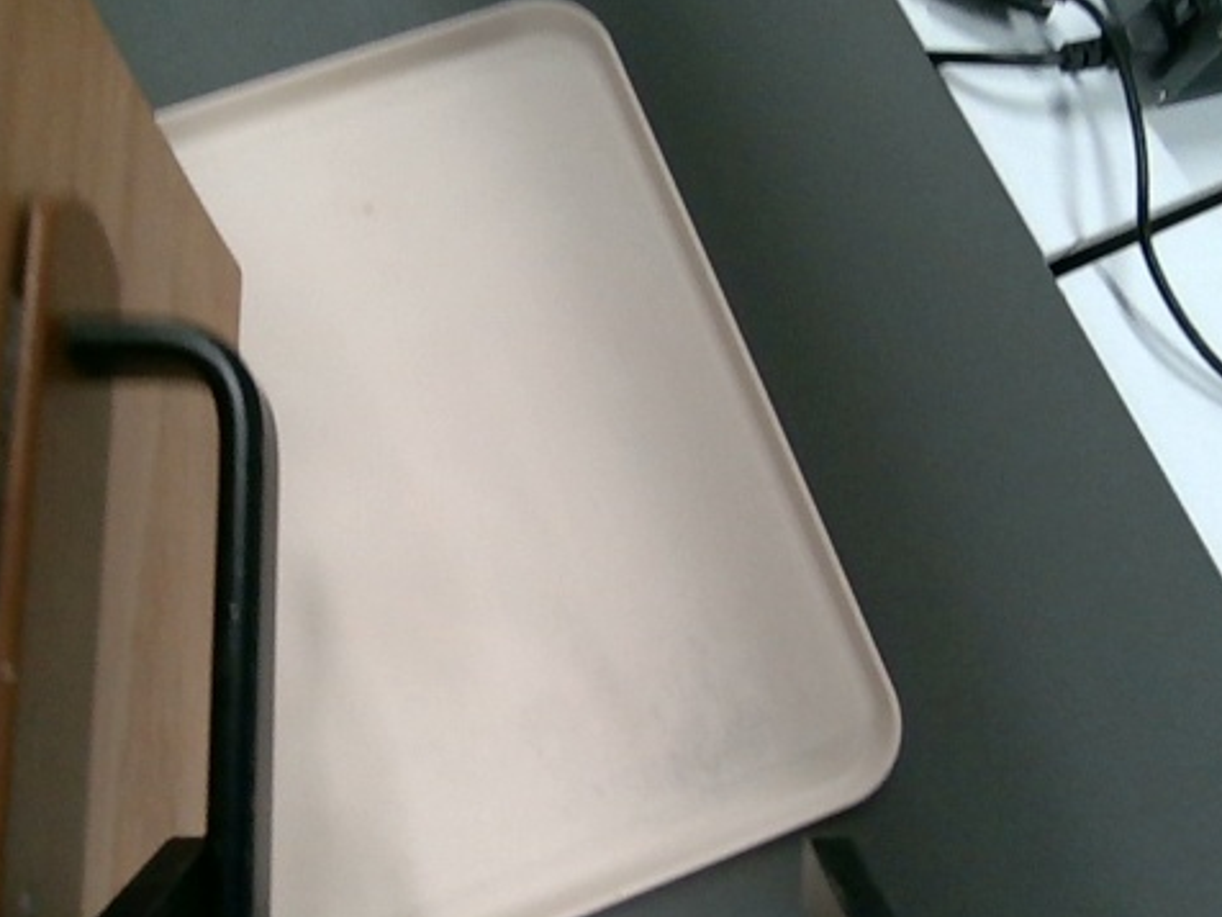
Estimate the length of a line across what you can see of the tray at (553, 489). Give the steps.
Physical size ≈ 38.6 cm
Edges: (273, 78), (611, 903)
Size in the image = √((611 − 273)² + (903 − 78)²) = 892 px
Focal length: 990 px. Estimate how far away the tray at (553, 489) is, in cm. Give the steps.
Depth = focal length × physical size ÷ size in the image = 990 × 38.6 ÷ 892 = 42.8 cm
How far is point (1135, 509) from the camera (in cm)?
42.0
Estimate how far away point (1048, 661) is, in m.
0.41
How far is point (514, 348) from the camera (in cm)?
42.7
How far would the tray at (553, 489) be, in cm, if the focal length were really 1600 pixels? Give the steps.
Depth = focal length × physical size ÷ size in the image = 1600 × 38.6 ÷ 892 = 69.2 cm
